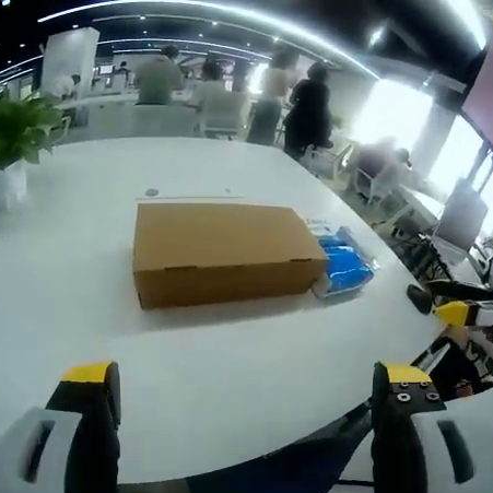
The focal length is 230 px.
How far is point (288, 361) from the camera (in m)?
0.32
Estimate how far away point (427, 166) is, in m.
2.25
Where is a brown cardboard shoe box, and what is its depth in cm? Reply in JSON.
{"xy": [201, 254], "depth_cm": 31.3}
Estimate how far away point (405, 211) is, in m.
1.79
